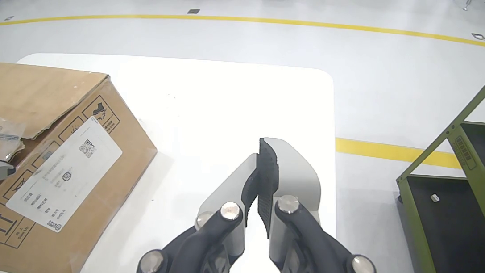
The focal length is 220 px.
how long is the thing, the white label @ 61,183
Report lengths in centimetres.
13.1 centimetres
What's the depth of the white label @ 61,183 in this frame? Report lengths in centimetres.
24.9 centimetres
